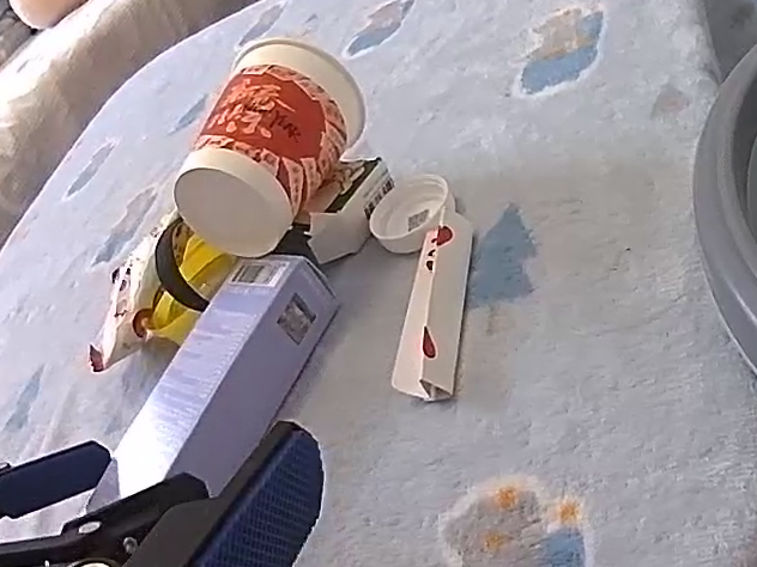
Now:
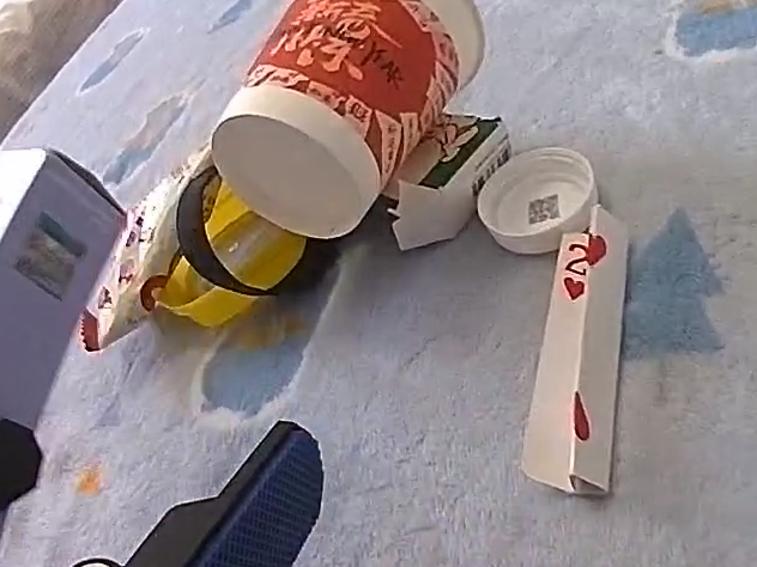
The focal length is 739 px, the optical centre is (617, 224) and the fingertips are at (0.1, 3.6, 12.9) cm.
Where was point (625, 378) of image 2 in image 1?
[467, 321]
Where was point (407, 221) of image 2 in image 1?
[319, 240]
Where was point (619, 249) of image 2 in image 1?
[465, 236]
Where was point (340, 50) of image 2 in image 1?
[254, 119]
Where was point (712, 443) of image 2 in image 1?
[521, 354]
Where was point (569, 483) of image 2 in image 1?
[422, 389]
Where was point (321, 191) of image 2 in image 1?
[249, 219]
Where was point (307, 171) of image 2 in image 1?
[238, 204]
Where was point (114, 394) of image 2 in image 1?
[116, 409]
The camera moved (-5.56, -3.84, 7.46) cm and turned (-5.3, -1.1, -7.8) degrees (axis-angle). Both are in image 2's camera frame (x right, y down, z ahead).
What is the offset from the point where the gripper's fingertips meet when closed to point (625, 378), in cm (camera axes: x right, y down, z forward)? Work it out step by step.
In image 1: (467, 321)
Lens distortion: small
Without the rotation = (467, 321) rotated by (5.3, 1.1, 7.8) degrees = (476, 232)
Disparity in x = 476 - 625 = -149 px
Pixels from centre = 476 - 617 = -141 px
Depth = (focal length * move right - pixels from centre * move ahead) / disparity = (739 * (-5.56) - (-141) * 7.46) / (-149) = (-4108.84 - (-1051.86)) / (-149) = -3056.98 / (-149) = 20.5 cm
Right of the camera = (x - centre x) * depth / focal length = (625 - 617) * 20.5 / 739 = 0.2 cm
Down from the camera = (y - centre y) * depth / focal length = (378 - 224) * 20.5 / 739 = 4.3 cm
Offset = (right, down, depth) - fingertips = (0.2, 4.3, 20.5) - (0.1, 3.6, 12.9) = (0.1, 0.7, 7.6) cm
Between the fingers? no
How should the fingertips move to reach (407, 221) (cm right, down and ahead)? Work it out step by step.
In image 1: (319, 240)
Lens distortion: large, but it mostly cancels out here
Without the rotation = (319, 240) rotated by (5.3, 1.1, 7.8) degrees = (339, 132)
Disparity in y = 132 - 221 = -89 px
Pixels from centre = 132 - 224 = -92 px
Depth = (focal length * move down - pixels from centre * move ahead) / disparity = (739 * (-3.84) - (-92) * 7.46) / (-89) = (-2837.76 - (-686.32)) / (-89) = -2151.44 / (-89) = 24.2 cm
Right of the camera: about -7.1 cm
Down from the camera: about -0.1 cm
Offset = (right, down, depth) - fingertips = (-7.1, -0.1, 24.2) - (0.1, 3.6, 12.9) = (-7.2, -3.7, 11.3) cm
Between the fingers? no
